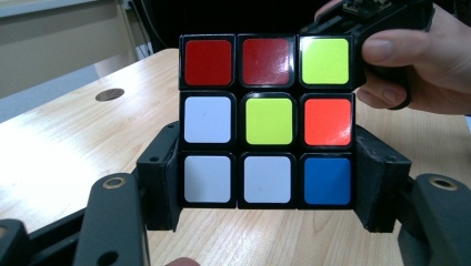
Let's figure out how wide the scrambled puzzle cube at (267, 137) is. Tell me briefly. 5.9 cm wide.
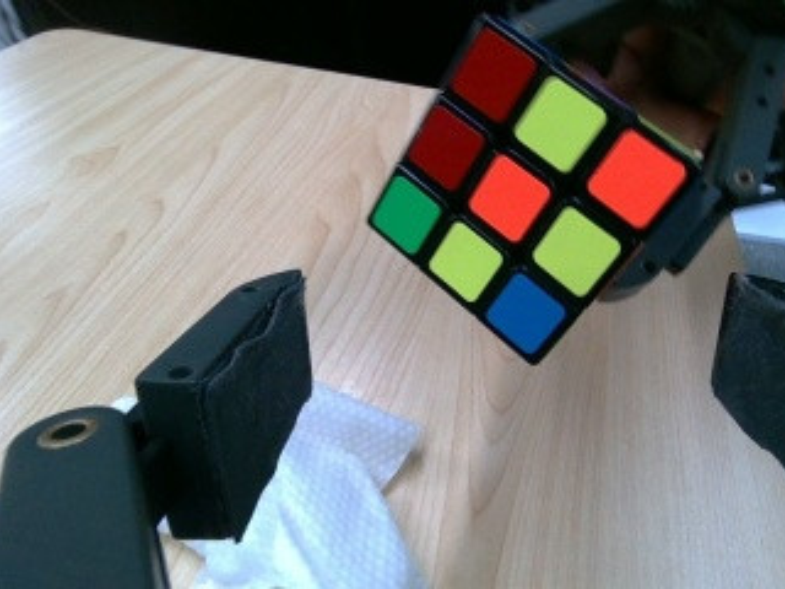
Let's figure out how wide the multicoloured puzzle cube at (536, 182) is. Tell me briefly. 5.8 cm wide.
